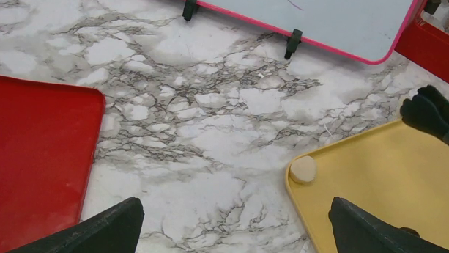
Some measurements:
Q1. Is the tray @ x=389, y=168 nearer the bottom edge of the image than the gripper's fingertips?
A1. No.

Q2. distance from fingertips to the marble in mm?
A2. roughly 278 millimetres

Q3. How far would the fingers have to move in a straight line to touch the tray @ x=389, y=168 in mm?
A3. Looks like 339 millimetres.

